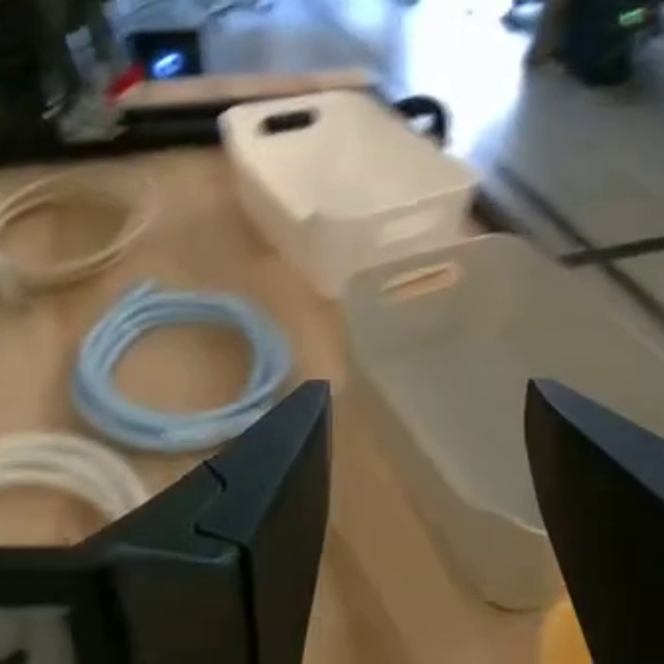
the grey bin located at <469, 392> distance (gripper tips):
12.4 inches
